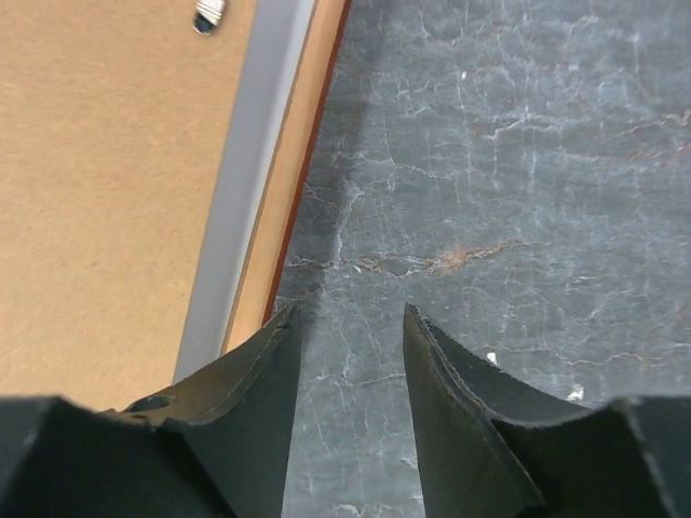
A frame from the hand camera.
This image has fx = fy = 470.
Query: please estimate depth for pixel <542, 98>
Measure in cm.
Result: 25.8 centimetres.
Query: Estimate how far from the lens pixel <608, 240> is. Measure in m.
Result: 0.249 metres.
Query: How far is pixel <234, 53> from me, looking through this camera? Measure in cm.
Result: 17.1 centimetres.
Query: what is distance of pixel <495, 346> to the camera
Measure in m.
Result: 0.246 metres.
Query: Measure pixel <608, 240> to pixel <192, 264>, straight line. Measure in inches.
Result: 8.4 inches.
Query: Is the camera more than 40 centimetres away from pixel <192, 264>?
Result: No.
